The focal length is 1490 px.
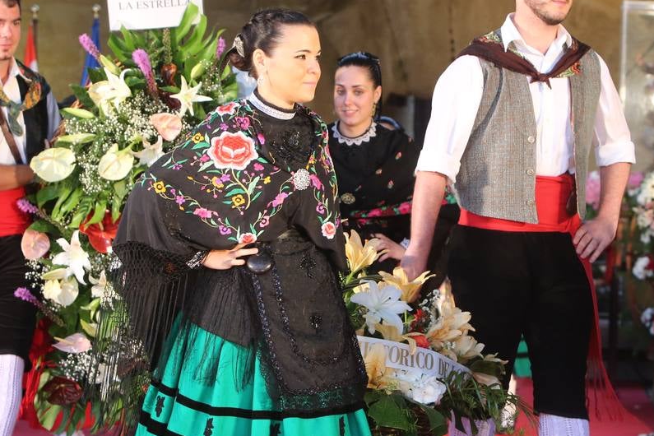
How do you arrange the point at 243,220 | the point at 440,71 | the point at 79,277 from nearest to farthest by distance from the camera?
the point at 243,220 → the point at 79,277 → the point at 440,71

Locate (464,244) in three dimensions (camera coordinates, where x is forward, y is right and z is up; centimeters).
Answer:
(447, 41, -8)

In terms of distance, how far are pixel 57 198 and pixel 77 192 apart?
0.33ft

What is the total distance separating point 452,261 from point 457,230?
0.32ft

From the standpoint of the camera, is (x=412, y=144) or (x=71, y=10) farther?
(x=71, y=10)

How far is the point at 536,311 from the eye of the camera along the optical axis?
14.4 feet

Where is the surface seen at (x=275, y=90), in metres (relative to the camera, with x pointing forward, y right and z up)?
(3.81, -0.13, 0.33)

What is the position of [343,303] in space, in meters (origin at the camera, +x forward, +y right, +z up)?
(3.80, 0.04, -0.22)

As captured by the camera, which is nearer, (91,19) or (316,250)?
(316,250)

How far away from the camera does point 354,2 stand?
49.0ft

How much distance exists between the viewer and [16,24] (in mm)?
5329

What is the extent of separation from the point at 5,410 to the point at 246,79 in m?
2.04

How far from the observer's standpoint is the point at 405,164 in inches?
227

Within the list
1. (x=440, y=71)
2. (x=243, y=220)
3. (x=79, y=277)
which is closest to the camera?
(x=243, y=220)

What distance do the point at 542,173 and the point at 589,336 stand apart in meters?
0.50

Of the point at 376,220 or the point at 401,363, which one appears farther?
the point at 376,220

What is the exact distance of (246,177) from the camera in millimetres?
3734

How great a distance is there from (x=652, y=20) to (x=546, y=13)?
27.8 ft

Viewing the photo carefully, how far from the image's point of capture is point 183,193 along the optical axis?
377 centimetres

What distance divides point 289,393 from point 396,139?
2.32 meters

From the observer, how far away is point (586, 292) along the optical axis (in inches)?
173

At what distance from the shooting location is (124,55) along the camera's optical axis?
5.46m

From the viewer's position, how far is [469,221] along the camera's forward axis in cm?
447
